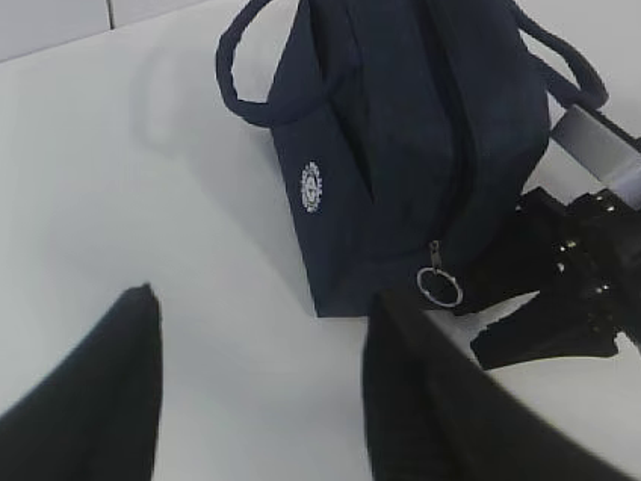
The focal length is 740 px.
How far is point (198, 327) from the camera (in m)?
0.497
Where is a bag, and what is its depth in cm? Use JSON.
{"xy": [405, 108], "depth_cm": 38.9}
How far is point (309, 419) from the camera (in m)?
0.458
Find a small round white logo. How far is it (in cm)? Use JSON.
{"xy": [312, 183], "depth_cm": 48.7}
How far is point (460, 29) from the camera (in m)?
0.407
